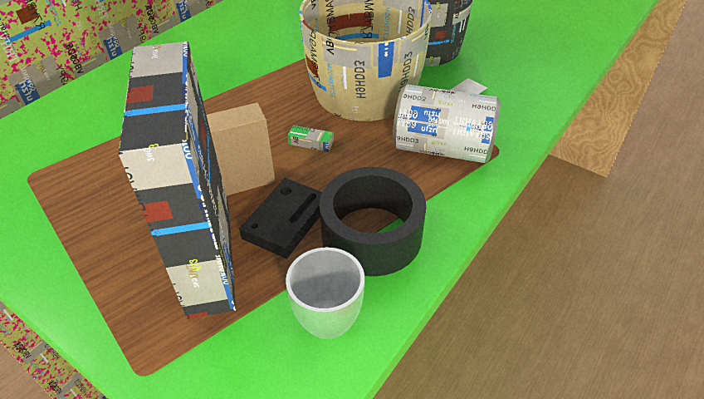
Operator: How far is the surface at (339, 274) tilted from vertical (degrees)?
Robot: 8 degrees
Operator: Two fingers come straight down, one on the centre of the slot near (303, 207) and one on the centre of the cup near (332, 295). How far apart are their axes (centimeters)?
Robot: 12 cm
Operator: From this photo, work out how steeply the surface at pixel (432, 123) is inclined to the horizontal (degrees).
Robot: 56 degrees
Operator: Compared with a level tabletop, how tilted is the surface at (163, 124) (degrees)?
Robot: 0 degrees
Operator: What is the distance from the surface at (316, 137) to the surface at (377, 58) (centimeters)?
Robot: 11 cm
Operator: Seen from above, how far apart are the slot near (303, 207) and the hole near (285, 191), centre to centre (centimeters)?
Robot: 3 cm
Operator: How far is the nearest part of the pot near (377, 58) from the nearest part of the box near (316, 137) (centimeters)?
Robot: 4 cm
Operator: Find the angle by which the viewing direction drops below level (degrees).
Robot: 46 degrees
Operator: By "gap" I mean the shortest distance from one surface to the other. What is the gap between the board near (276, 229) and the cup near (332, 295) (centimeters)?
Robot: 5 cm
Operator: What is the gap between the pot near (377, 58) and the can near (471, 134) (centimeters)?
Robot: 1 cm
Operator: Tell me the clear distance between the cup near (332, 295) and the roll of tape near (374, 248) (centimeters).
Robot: 2 cm
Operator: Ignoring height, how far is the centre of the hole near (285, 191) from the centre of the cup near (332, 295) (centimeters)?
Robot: 15 cm
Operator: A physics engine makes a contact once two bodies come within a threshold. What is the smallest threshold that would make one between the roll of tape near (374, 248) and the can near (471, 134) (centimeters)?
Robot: 6 cm
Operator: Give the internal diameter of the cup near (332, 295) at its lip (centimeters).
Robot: 6 cm
